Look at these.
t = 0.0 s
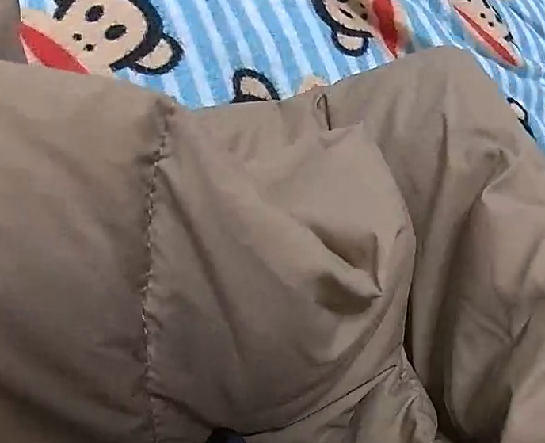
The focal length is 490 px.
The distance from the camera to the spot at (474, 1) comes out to 30.5 centimeters.
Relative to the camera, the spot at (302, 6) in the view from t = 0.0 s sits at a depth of 26.5 centimeters.
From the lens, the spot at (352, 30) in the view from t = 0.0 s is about 27.7 centimeters away.
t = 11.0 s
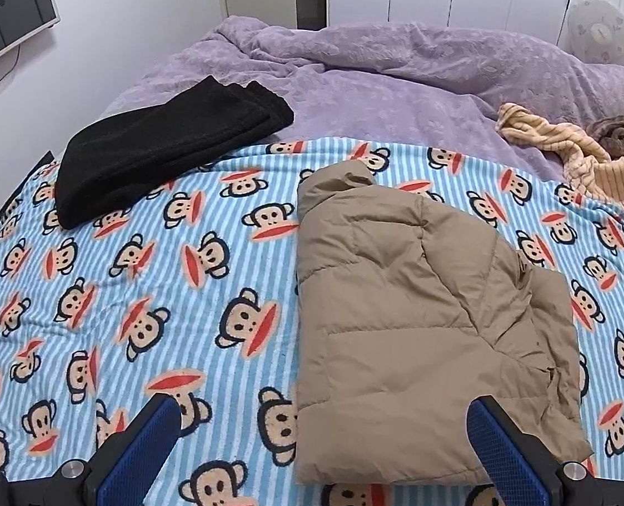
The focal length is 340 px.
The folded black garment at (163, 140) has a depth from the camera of 57.3 centimeters.
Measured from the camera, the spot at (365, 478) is 21.1 centimeters away.
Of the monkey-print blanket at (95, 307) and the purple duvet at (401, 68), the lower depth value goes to the monkey-print blanket.
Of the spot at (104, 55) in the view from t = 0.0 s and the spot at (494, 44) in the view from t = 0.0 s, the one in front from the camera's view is the spot at (104, 55) in the view from t = 0.0 s.
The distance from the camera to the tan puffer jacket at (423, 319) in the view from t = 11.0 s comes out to 27.9 centimeters.
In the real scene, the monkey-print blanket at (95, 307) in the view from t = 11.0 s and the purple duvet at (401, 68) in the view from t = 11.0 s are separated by 95.0 centimeters, point to point.
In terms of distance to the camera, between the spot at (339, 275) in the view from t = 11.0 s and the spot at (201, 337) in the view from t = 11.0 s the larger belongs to the spot at (201, 337) in the view from t = 11.0 s.
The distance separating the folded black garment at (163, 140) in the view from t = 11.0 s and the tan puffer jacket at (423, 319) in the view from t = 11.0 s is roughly 54.4 centimeters.
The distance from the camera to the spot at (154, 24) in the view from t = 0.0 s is 22.7 centimeters.
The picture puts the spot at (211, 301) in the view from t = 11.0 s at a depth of 40.9 centimeters.
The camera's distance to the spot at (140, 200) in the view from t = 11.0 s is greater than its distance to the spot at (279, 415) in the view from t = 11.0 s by 21.0 centimeters.
